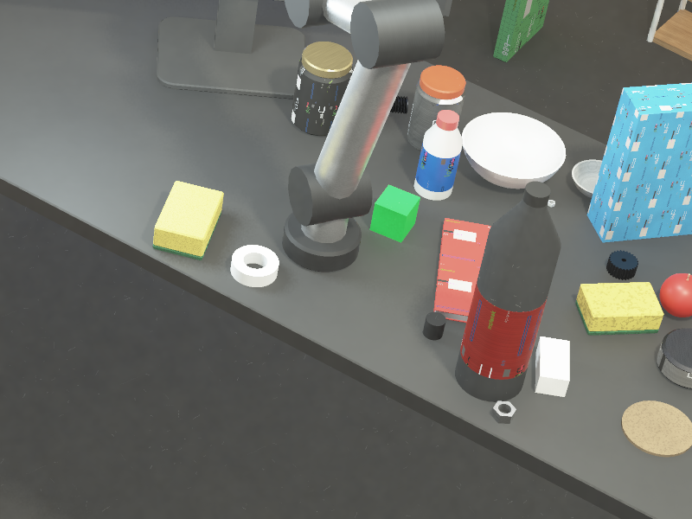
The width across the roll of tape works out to 0.2 feet.
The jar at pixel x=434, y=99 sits 9.4 feet from the camera.
